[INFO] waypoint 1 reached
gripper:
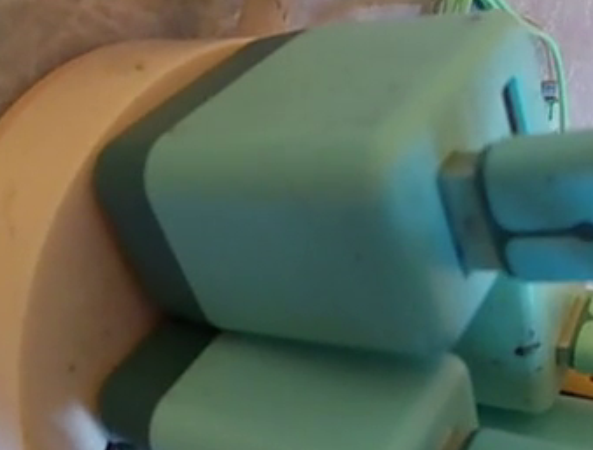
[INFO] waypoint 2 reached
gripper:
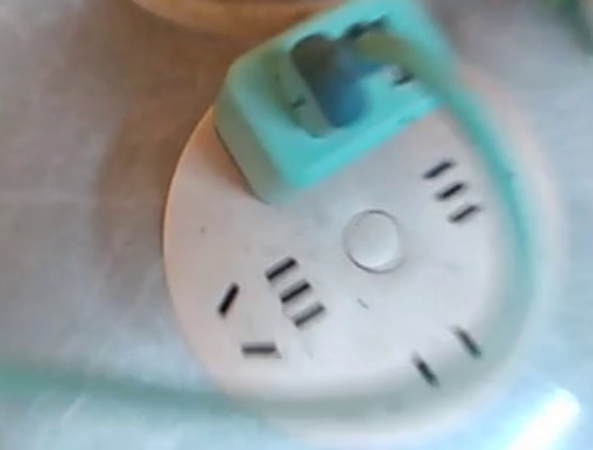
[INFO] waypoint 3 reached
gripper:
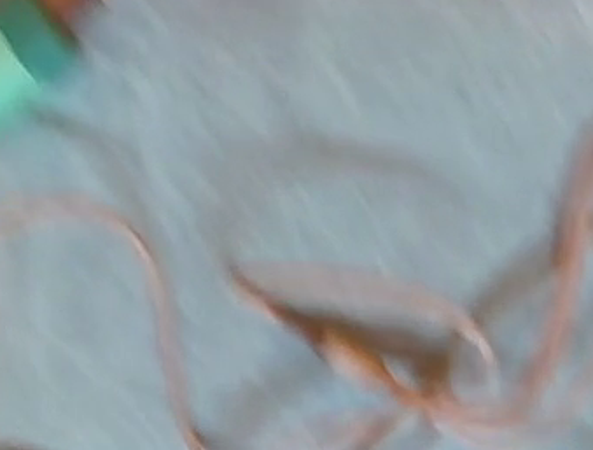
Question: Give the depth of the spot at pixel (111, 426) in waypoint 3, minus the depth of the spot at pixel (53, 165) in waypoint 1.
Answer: 15.3 cm

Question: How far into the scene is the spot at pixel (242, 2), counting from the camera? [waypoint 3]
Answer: 24.2 cm

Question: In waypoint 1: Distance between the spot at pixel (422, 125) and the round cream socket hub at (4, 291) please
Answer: 5.6 cm

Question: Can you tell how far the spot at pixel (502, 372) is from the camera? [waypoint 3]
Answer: 25.6 cm

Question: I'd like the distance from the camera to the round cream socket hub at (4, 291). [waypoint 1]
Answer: 8.8 cm

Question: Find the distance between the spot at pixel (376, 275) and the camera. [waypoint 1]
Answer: 7.2 cm

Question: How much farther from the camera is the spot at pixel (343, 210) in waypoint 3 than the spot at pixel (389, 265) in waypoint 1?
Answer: 17.8 cm

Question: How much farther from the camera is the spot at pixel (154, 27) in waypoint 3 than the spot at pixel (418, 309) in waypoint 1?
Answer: 16.7 cm

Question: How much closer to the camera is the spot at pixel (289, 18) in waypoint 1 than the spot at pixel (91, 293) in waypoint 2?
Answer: 2.9 cm

